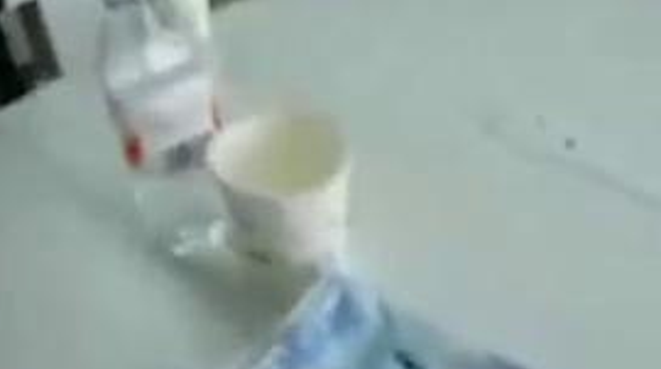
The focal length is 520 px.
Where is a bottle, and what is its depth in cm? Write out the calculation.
Position in the image: (160, 81)
Edges: (107, 108), (211, 87)
Size in the image = sqrt((211 - 107)**2 + (108 - 87)**2) = 106 px
True size ~ 5.3 cm
Depth = focal length * true size / size in the image = 520 * 5.3 / 106 = 26.0 cm
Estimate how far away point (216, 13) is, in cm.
68.0
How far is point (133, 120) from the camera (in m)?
0.249
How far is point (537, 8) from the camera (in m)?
0.563
